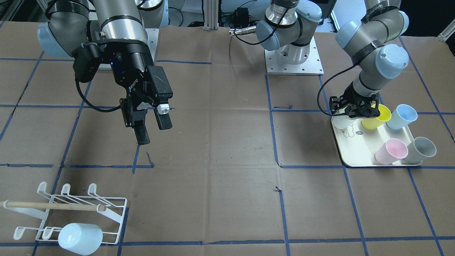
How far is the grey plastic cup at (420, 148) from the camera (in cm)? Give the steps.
Edge pixels: (420, 137), (420, 160)
True span ≈ 8.3 cm
Span in pixels = 160 - 137 = 23 px
Focal length ≈ 250 px
Depth = focal length × true span / span in pixels = 250 × 8.3 / 23 = 90.2 cm
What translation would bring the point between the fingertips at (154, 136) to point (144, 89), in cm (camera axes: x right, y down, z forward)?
-1.3, -8.2, -1.7
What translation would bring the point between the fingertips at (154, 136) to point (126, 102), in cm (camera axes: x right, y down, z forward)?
-7.0, -6.7, 4.8
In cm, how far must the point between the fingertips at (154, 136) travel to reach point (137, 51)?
15.3
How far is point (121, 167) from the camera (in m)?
0.835
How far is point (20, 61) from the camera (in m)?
1.045
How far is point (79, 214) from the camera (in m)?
0.756
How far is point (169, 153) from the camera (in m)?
0.869
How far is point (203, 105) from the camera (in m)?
0.980
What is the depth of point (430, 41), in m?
1.228
